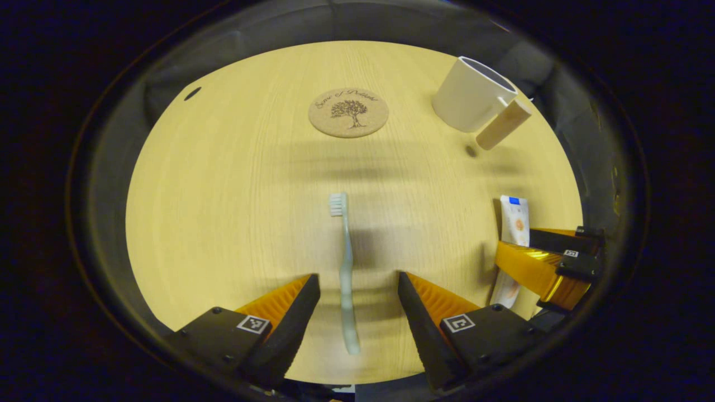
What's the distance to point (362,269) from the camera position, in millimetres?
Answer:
154
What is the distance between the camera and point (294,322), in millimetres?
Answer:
77
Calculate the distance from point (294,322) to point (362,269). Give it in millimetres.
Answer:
88
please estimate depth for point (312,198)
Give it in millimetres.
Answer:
164
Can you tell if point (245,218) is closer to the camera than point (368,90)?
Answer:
Yes
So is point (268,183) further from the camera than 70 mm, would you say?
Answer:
Yes
